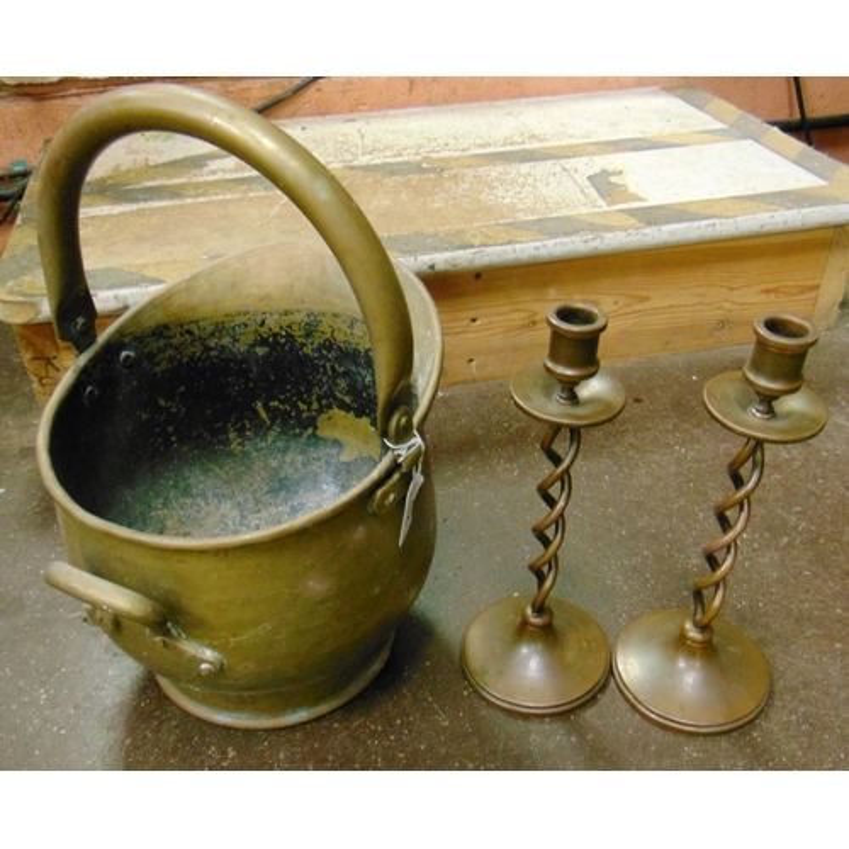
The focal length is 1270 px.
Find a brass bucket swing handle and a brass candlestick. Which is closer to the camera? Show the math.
Brass bucket swing handle: pixel (265, 162), depth ≈ 77.4 cm
Brass candlestick: pixel (698, 640), depth ≈ 100.0 cm
Comparison: 77.4 < 100.0
Answer: brass bucket swing handle
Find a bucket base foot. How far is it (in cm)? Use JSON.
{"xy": [277, 698], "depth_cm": 98.7}
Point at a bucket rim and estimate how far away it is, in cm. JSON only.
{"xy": [247, 535], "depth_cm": 83.9}
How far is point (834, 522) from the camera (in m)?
1.168
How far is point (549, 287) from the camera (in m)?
1.316
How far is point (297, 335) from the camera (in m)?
1.093
